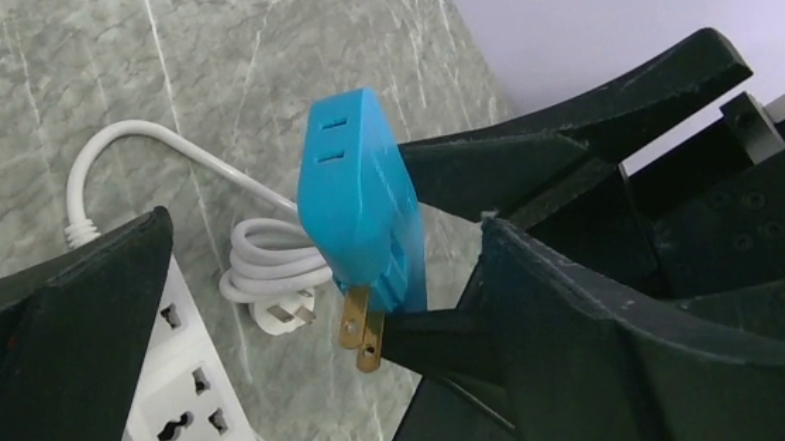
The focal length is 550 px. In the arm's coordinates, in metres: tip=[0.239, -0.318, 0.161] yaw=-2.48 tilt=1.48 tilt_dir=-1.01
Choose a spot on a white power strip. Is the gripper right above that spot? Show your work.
White power strip: pixel (189, 431)
Going straight down, the gripper lands at: (324, 226)
Error right in the image ≈ 0.042 m, after correcting for the viewing angle (in raw pixels, the point is left of the landing spot)
Error up in the image ≈ -0.040 m
Image right, in the arm's axes = (cos(yaw), sin(yaw)) = (cos(-2.48), sin(-2.48)) = (-0.789, -0.614)
Image up, in the arm's axes = (-sin(yaw), cos(yaw)) = (0.614, -0.789)
Move = error right * image right + error up * image up = 0.042 * (-0.789, -0.614) + (-0.040) * (0.614, -0.789) = (-0.058, 0.006) m
Target = tip + move = (0.239, -0.318) + (-0.058, 0.006) = (0.181, -0.312) m
Distance to move = sqrt((-0.058)^2 + 0.006^2) = 0.058 m
Lined up (within 0.02 m)? 0.058 >= 0.02, so no
